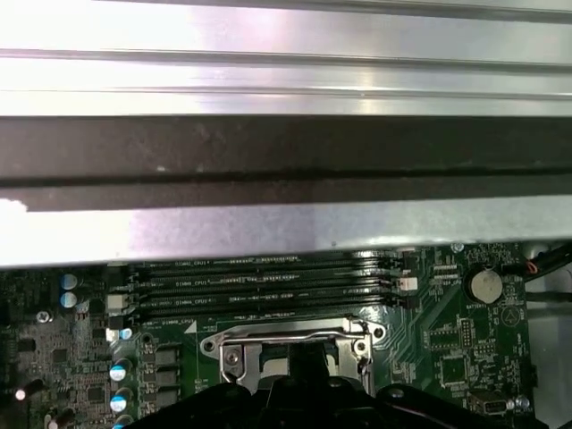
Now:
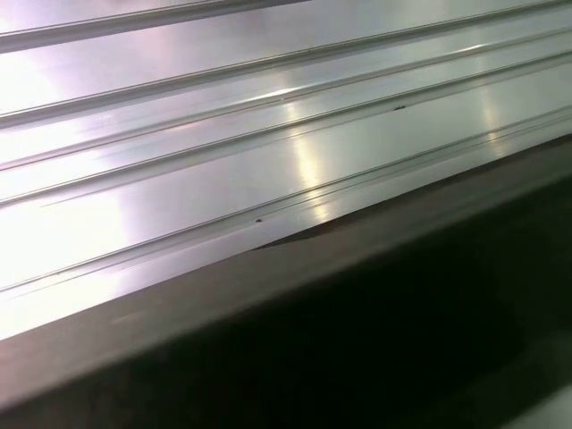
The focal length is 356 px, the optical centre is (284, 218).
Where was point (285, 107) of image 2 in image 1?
[360, 102]
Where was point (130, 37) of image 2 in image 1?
[253, 13]
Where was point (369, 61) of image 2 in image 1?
[447, 82]
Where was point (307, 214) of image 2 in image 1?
hidden
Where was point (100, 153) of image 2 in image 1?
[202, 98]
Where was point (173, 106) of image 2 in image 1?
[270, 77]
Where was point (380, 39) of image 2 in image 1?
[463, 65]
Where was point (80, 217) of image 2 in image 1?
hidden
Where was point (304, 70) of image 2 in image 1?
[387, 75]
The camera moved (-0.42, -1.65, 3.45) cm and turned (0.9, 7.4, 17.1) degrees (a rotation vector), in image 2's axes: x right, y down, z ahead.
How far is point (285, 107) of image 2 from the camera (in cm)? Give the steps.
Same point in image 1: (360, 102)
Lens distortion: small
Without the rotation = (360, 102) rotated by (-0.9, -7.4, -17.1) degrees = (278, 99)
Shift in y = 99 - 107 = -8 px, too small to triangulate
Depth: about 20.5 cm
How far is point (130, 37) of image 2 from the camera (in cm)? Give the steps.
Same point in image 1: (253, 13)
Lens distortion: small
Without the rotation = (253, 13) rotated by (-0.9, -7.4, -17.1) degrees = (147, 40)
Shift in x = 147 - 130 = 17 px
Pixels from centre = 147 - 284 = -137 px
Depth = (focal length * move right - pixels from centre * move ahead) / shift = (356 * (-0.42) - (-137) * 3.45) / 17 = (-149.52 - (-472.65)) / 17 = 323.13 / 17 = 19.0 cm
